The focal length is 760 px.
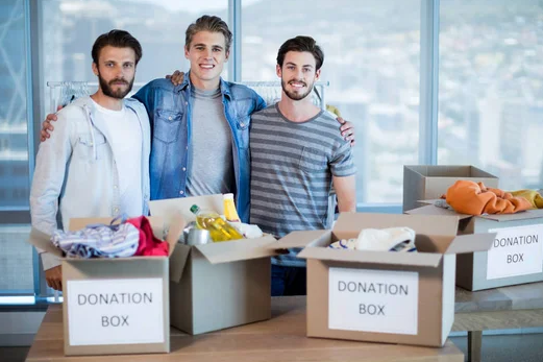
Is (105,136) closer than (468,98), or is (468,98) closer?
(105,136)

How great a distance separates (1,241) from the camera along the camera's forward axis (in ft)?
13.7

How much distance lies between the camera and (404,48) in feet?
13.5

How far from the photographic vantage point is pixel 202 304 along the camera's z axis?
186 cm

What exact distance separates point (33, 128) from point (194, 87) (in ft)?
4.97

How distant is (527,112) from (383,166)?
850 mm

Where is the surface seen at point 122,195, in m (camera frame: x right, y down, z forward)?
(-0.52, 0.05, 2.64)

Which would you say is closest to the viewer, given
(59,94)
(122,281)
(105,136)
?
(122,281)

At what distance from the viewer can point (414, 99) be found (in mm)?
4143

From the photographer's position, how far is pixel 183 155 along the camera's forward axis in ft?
9.30

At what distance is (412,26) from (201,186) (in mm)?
1833

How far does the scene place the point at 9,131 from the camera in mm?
4075

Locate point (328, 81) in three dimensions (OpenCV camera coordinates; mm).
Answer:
(285, -492, 3750)

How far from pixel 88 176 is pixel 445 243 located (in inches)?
50.2

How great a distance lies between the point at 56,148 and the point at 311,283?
115 cm

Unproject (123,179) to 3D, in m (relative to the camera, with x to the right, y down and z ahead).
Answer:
(-0.52, 0.00, 2.65)

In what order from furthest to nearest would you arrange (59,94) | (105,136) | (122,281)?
(59,94) > (105,136) > (122,281)

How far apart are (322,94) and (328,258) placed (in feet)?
6.76

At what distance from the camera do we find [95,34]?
405 cm

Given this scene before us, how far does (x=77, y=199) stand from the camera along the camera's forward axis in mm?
2582

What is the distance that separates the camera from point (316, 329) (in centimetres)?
184

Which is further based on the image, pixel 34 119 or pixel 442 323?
pixel 34 119

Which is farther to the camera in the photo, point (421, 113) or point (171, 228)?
point (421, 113)
